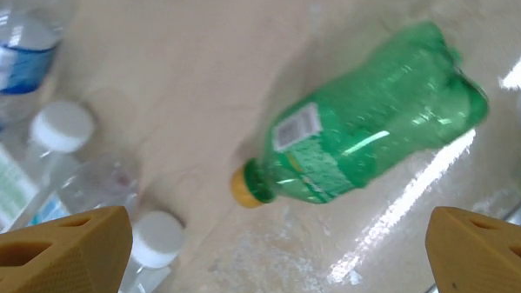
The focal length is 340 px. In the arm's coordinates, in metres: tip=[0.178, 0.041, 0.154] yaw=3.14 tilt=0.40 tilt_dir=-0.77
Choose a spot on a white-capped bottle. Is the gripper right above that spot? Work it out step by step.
White-capped bottle: at (157, 232)
Spot straight below the gripper: (328, 135)
Error right in the picture ≈ -0.133 m
Error up in the picture ≈ -0.098 m
Picture right, in the arm's axes = (cos(yaw), sin(yaw)) = (cos(3.14), sin(3.14)) = (-1.000, 0.002)
Picture up, in the arm's axes = (-sin(yaw), cos(yaw)) = (-0.002, -1.000)
Move = error right × picture right + error up × picture up = -0.133 × (-1.000, 0.002) + (-0.098) × (-0.002, -1.000) = (0.133, 0.098) m
Target = tip + move = (0.178, 0.041) + (0.133, 0.098) = (0.311, 0.139) m
Distance to move = √(0.133² + 0.098²) = 0.165 m
Lined up (within 0.02 m)? 0.165 ≥ 0.02, so no
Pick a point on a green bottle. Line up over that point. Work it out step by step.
Green bottle: at (409, 101)
Spot straight below the gripper: (328, 135)
Error right in the picture ≈ 0.038 m
Error up in the picture ≈ 0.020 m
Picture right, in the arm's axes = (cos(yaw), sin(yaw)) = (cos(3.14), sin(3.14)) = (-1.000, 0.002)
Picture up, in the arm's axes = (-sin(yaw), cos(yaw)) = (-0.002, -1.000)
Move = error right × picture right + error up × picture up = 0.038 × (-1.000, 0.002) + 0.020 × (-0.002, -1.000) = (-0.038, -0.020) m
Target = tip + move = (0.178, 0.041) + (-0.038, -0.020) = (0.140, 0.021) m
Distance to move = √((-0.038)² + (-0.020)²) = 0.043 m
Lined up already (within 0.02 m)? 0.043 ≥ 0.02, so no
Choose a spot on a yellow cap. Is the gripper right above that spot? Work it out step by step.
Yellow cap: at (242, 195)
Spot straight below the gripper: (328, 135)
Error right in the picture ≈ -0.059 m
Error up in the picture ≈ -0.053 m
Picture right, in the arm's axes = (cos(yaw), sin(yaw)) = (cos(3.14), sin(3.14)) = (-1.000, 0.002)
Picture up, in the arm's axes = (-sin(yaw), cos(yaw)) = (-0.002, -1.000)
Move = error right × picture right + error up × picture up = -0.059 × (-1.000, 0.002) + (-0.053) × (-0.002, -1.000) = (0.059, 0.053) m
Target = tip + move = (0.178, 0.041) + (0.059, 0.053) = (0.237, 0.094) m
Distance to move = √(0.059² + 0.053²) = 0.079 m
Lined up (within 0.02 m)? 0.079 ≥ 0.02, so no
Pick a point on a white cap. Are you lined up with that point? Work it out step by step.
White cap: at (63, 127)
Spot straight below the gripper: (328, 135)
Error right in the picture ≈ -0.204 m
Error up in the picture ≈ -0.018 m, after correcting for the viewing angle (in raw pixels, the point is above the landing spot)
Picture right, in the arm's axes = (cos(yaw), sin(yaw)) = (cos(3.14), sin(3.14)) = (-1.000, 0.002)
Picture up, in the arm's axes = (-sin(yaw), cos(yaw)) = (-0.002, -1.000)
Move = error right × picture right + error up × picture up = -0.204 × (-1.000, 0.002) + (-0.018) × (-0.002, -1.000) = (0.204, 0.018) m
Target = tip + move = (0.178, 0.041) + (0.204, 0.018) = (0.382, 0.059) m
Distance to move = √(0.204² + 0.018²) = 0.205 m
Lined up (within 0.02 m)? 0.205 ≥ 0.02, so no
